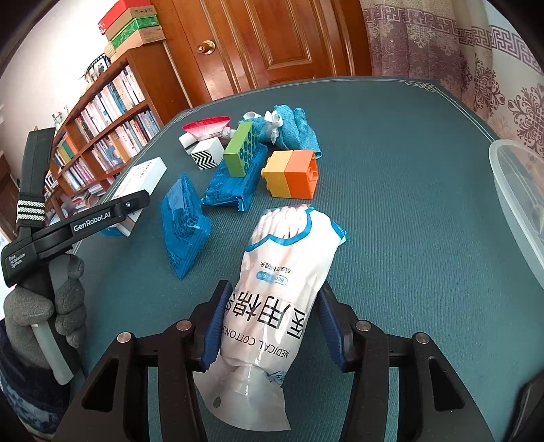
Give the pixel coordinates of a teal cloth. <292, 131>
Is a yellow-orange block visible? yes
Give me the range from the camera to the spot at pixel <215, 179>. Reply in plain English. The spot at pixel <215, 179> sits about 20.4 centimetres away.
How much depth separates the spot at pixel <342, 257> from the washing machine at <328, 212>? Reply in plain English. I can't see the washing machine here.
